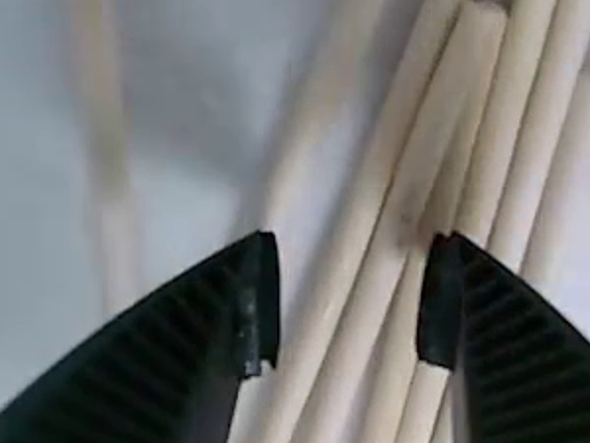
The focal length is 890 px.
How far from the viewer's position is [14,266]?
145mm

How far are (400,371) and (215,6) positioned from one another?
0.067 m

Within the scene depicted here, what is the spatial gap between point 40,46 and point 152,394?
0.056 meters

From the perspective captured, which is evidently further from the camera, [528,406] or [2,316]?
[2,316]

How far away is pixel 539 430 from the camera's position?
0.094 m

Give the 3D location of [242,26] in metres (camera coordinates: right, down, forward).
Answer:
(-0.008, -0.028, 0.126)

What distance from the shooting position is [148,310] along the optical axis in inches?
4.49

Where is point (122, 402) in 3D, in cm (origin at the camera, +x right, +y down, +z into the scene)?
(-1.9, 2.0, 10.0)

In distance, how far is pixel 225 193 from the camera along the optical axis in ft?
0.452

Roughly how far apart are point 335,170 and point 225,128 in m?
0.018

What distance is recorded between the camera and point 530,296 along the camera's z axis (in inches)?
4.47

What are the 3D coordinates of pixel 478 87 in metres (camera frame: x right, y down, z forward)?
(0.027, -0.019, 0.128)

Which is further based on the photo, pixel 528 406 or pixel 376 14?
pixel 376 14

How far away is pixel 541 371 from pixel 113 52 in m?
0.073

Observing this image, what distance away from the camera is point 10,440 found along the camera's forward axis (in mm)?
93

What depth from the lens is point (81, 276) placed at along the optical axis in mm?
145

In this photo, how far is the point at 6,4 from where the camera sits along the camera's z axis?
0.415 feet

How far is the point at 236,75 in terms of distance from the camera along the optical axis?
0.425 feet

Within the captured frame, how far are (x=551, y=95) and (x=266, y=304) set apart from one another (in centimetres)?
5.0

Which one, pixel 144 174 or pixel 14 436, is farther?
pixel 144 174

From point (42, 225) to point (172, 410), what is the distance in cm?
5.3
